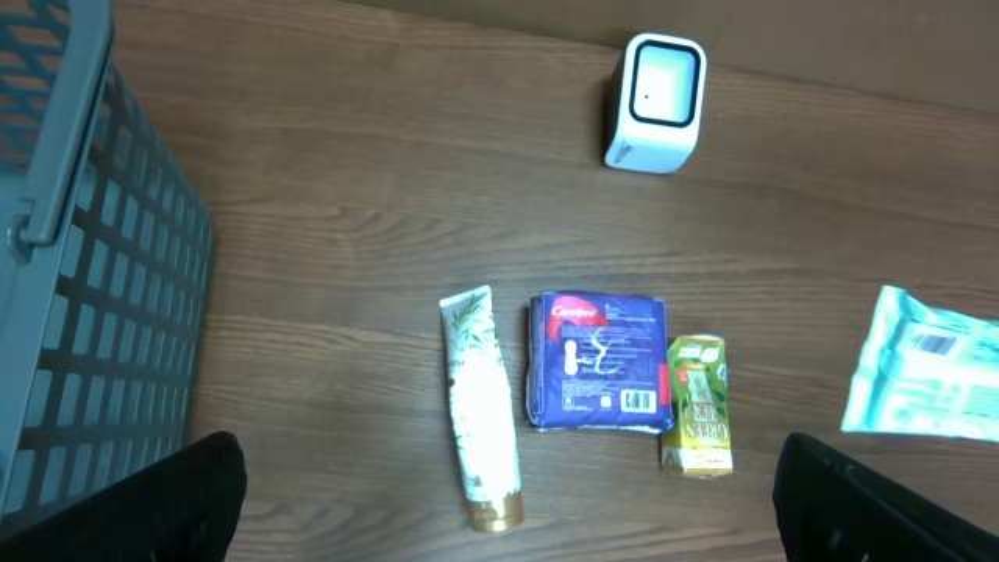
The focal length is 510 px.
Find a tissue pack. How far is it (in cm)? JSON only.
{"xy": [598, 372], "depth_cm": 45.7}
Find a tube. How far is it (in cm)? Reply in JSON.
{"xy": [476, 373], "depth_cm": 44.8}
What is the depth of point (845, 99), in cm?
65.8
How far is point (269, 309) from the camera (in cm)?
48.2
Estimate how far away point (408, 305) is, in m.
0.504
